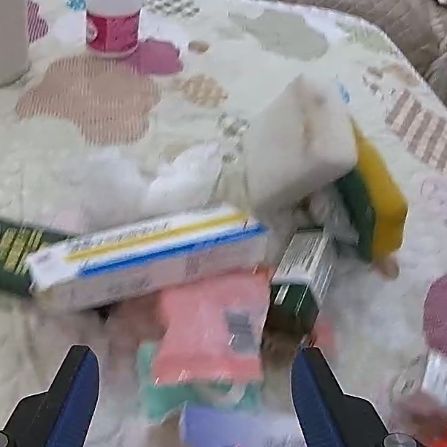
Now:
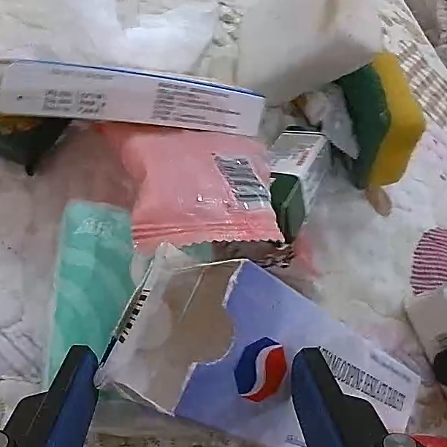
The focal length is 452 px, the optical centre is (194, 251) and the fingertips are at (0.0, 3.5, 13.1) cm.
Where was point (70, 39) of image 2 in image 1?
[107, 198]
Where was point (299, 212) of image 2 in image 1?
[312, 309]
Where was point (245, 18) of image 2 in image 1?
[246, 128]
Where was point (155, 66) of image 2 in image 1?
[181, 208]
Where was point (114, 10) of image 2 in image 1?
[135, 166]
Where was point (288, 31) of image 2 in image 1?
[280, 154]
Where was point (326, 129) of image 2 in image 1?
[327, 227]
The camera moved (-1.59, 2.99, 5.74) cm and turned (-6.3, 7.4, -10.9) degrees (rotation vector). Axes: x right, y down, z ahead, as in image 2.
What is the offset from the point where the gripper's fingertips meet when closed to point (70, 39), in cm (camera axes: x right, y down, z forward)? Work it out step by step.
Same point in image 1: (107, 198)
Lens distortion: too large to triangulate
Estimated depth ≈ 18.2 cm
Right of the camera ≈ -5.6 cm
Down from the camera ≈ -9.6 cm
Offset = (right, down, depth) - fingertips = (-5.6, -9.6, 18.2) - (0.0, 3.5, 13.1) = (-5.6, -13.1, 5.1) cm
Would the fingertips close on that exact spot? no
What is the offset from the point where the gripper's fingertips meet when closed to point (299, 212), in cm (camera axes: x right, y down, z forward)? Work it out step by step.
Same point in image 1: (312, 309)
Lens distortion: small
Without the rotation = (312, 309) rotated by (6.3, -7.4, 10.9) degrees = (243, 274)
Disparity in y = 274 - 212 = 62 px
Pixels from centre = 274 - 251 = 23 px
Depth = (focal length · move down - pixels from centre · move ahead) / disparity = (452 · 2.99 - 23 · 5.74) / 62 = (1351.48 - 132.02) / 62 = 1219.46 / 62 = 19.7 cm
Right of the camera = (x - centre x) · depth / focal length = (299 - 194) · 19.7 / 452 = 4.6 cm
Down from the camera = (y - centre y) · depth / focal length = (212 - 251) · 19.7 / 452 = -1.7 cm
Offset = (right, down, depth) - fingertips = (4.6, -1.7, 19.7) - (0.0, 3.5, 13.1) = (4.6, -5.2, 6.6) cm
Would the fingertips close on that exact spot? no
